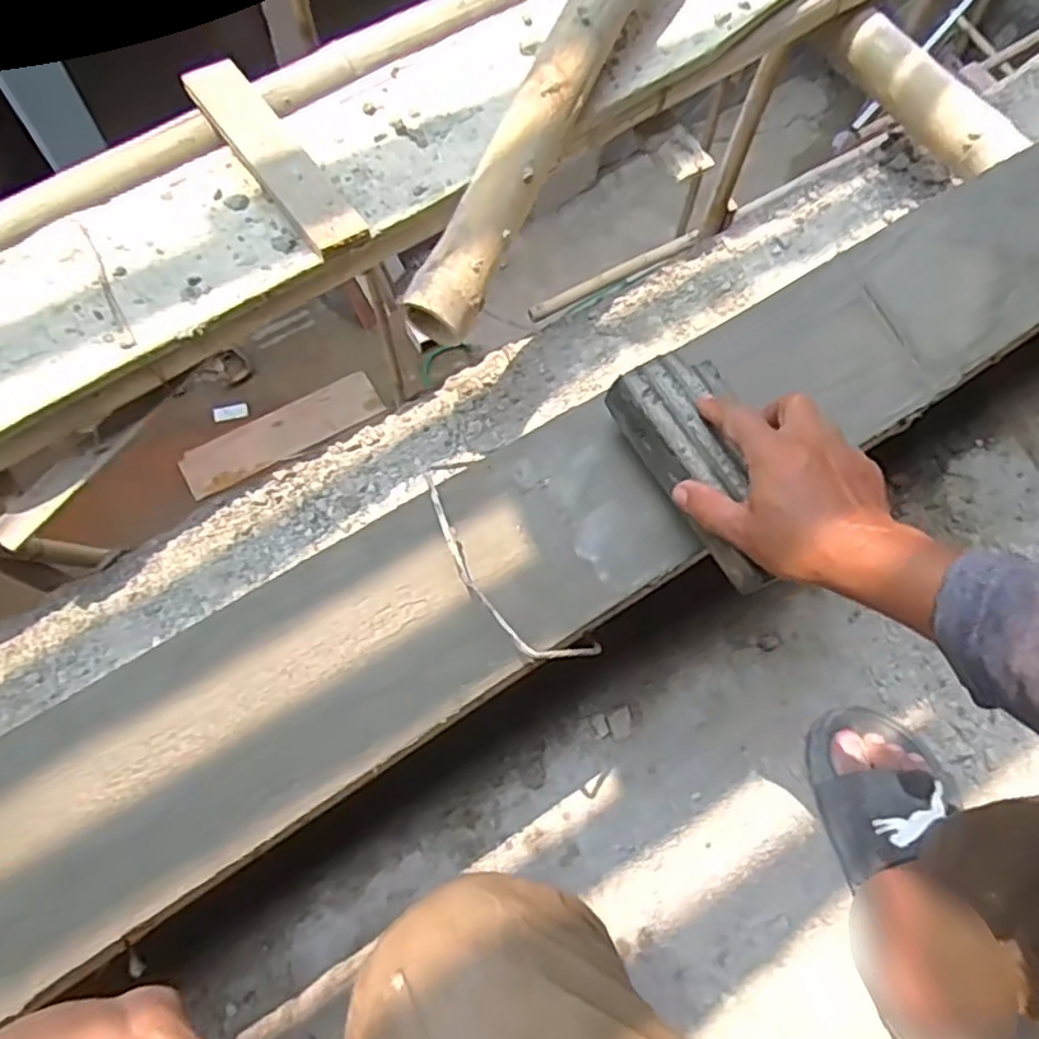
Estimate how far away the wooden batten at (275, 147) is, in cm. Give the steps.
Edges: (202, 68), (348, 247)
Physical size: about 21.5 cm
Size in pixels = sqrt((348 - 202)^2 + (247 - 68)^2) = 231 px
Focal length: about 750 px
Distance from the camera = focal length * physical size / size in pixels = 750 * 21.5 / 231 = 69.8 cm
